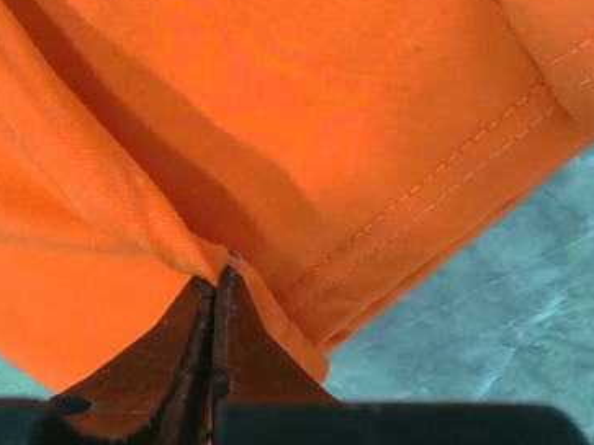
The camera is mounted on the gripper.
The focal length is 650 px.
[INFO] nearest pick (the spot at pixel (x=288, y=125), the spot at pixel (x=27, y=388)): spot at pixel (x=288, y=125)
[INFO] nearer to lens (the spot at pixel (x=387, y=146) / the spot at pixel (x=63, y=342)): spot at pixel (x=387, y=146)
[INFO] est. distance the spot at pixel (x=383, y=267) to the spot at pixel (x=367, y=125) (centimeters): 3.7
[INFO] true distance the spot at pixel (x=27, y=388) to the spot at pixel (x=288, y=125) (centimeters): 12.3
[INFO] the spot at pixel (x=383, y=267) camera range (centimeters): 16.6
[INFO] camera-to-spot at pixel (x=367, y=125) distance (centimeters): 15.2
[INFO] the spot at pixel (x=436, y=221) depth (centimeters): 16.1
